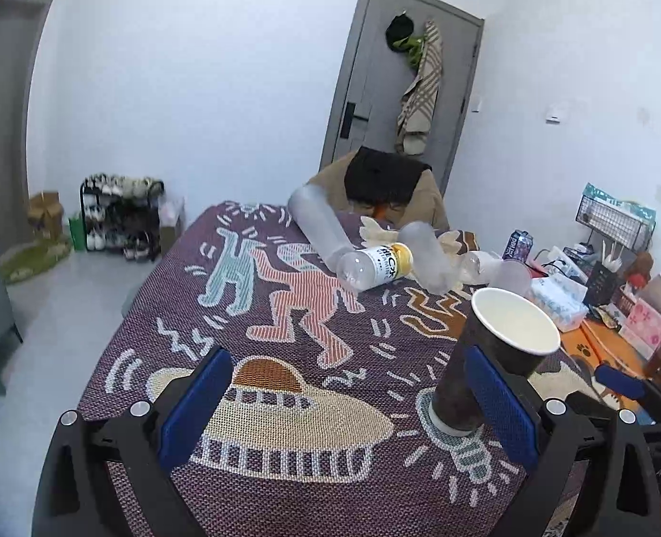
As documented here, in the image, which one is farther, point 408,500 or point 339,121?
point 339,121

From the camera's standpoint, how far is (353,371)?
30.8 centimetres

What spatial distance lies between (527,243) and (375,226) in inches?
15.41

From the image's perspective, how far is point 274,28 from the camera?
1.318 meters

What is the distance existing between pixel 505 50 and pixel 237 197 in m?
1.990

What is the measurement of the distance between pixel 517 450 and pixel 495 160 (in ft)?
5.700

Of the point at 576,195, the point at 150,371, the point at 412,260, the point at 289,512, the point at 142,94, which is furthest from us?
the point at 142,94

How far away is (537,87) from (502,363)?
61.98 inches

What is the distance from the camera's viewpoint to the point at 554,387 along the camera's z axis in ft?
0.998

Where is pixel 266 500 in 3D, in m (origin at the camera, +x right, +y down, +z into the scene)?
(-0.051, 0.175, 0.166)

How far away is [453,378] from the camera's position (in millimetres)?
228

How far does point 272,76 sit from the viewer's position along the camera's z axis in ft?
4.853

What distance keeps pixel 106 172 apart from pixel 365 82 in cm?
188.4

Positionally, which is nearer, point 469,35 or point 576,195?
point 576,195

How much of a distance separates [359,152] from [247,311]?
99.4 centimetres

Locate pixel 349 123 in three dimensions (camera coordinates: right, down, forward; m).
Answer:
(0.111, -0.906, 1.674)

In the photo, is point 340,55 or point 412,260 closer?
point 412,260

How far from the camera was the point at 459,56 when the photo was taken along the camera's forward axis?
4.810ft

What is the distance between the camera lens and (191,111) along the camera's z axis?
1.503 metres

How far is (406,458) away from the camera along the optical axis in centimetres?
21.7

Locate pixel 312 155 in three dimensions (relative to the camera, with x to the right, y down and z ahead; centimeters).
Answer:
(-11.9, -71.4, 175.9)

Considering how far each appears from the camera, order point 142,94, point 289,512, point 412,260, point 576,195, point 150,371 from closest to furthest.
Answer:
point 289,512, point 150,371, point 412,260, point 576,195, point 142,94

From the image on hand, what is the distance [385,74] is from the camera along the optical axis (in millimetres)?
1532
